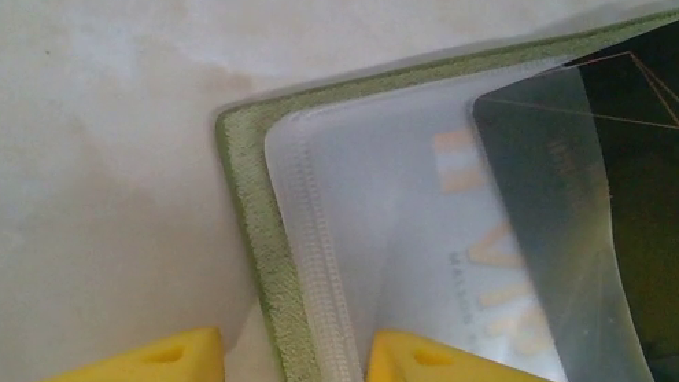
how far forward must the claw go to be level with the black card at column 660, row 210
Tell me briefly.
Answer: 0.9 in forward.
If I want the fingers aimed exactly at the silvery-white card at column 482, row 265, how do I shift them without going forward? Answer in a sentence.
Answer: Move 1.4 in to the right and 0.3 in up to align with the silvery-white card at column 482, row 265.
Give the horizontal offset in the image from the fingertips to the black card at column 660, row 210. Tell me briefly.
Answer: Looks like 2.8 in to the right.
Quick check: fingertips to the silvery-white card at column 482, row 265, along the approach axis, how far? Tell me briefly.
Answer: 0.7 in or so.
